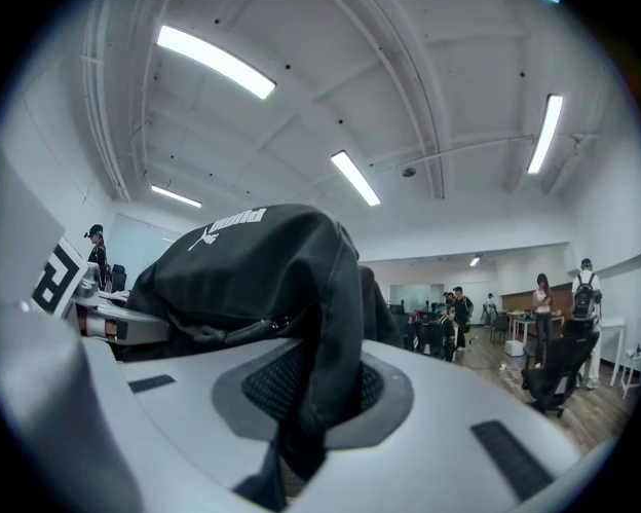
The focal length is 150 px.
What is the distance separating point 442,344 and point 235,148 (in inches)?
191.92

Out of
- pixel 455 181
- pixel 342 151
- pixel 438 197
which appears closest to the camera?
pixel 342 151

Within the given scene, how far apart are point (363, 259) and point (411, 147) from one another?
2473 millimetres

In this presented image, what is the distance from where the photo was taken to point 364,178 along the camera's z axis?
1.934 metres

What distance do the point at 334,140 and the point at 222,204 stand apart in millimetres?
3483

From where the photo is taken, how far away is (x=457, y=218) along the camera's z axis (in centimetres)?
243.0

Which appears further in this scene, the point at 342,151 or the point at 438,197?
the point at 438,197

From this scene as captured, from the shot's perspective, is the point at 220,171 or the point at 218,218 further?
the point at 218,218

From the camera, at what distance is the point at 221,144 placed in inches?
89.77

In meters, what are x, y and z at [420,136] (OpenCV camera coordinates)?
(1.433, -1.722, 1.656)

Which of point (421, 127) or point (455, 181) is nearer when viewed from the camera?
point (421, 127)

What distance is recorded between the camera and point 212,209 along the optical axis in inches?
147.62

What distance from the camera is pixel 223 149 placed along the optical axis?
2405 millimetres

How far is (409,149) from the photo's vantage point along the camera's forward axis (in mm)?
2093

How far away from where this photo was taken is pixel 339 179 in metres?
3.136

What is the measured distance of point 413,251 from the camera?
288.7cm

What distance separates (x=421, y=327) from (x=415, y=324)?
11.4 cm

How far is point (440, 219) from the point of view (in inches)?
104.55

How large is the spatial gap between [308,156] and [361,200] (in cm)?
171.3

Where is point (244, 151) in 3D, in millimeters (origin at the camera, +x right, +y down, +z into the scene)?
(-1465, -2042, 2500)

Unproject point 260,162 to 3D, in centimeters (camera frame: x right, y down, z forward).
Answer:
(-124.2, -194.0, 280.6)

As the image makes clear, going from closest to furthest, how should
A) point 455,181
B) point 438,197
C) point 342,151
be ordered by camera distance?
1. point 342,151
2. point 455,181
3. point 438,197

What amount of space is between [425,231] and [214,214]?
5.306 metres
